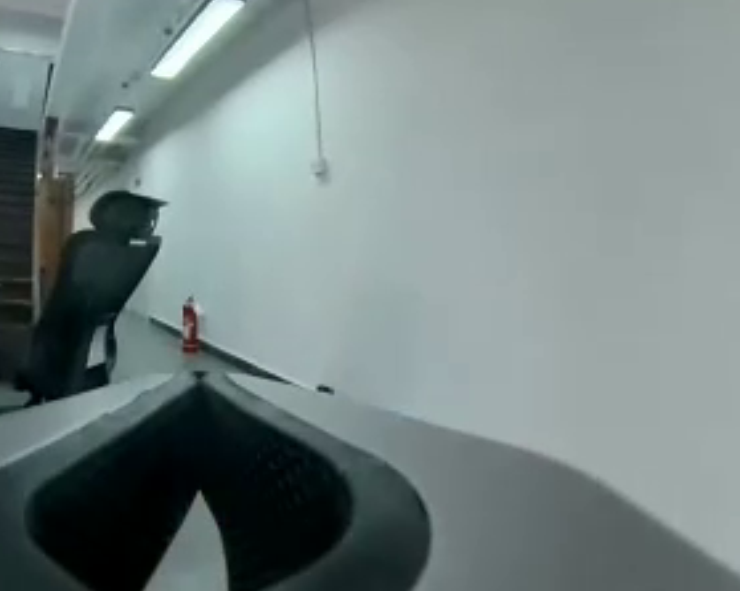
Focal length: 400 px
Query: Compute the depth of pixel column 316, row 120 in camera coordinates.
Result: 2.06 meters
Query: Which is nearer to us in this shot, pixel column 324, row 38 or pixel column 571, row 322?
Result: pixel column 571, row 322
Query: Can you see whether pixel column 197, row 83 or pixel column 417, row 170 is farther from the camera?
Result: pixel column 197, row 83
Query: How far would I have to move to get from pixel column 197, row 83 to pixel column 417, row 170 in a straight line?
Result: 2.41 meters
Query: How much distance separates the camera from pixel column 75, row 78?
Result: 2.26 meters
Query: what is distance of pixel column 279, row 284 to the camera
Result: 2.41 meters
